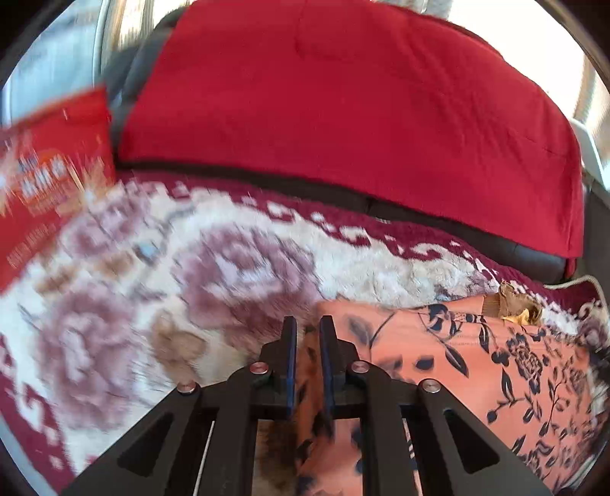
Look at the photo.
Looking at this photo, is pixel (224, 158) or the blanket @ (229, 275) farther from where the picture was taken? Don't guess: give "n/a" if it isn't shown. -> pixel (224, 158)
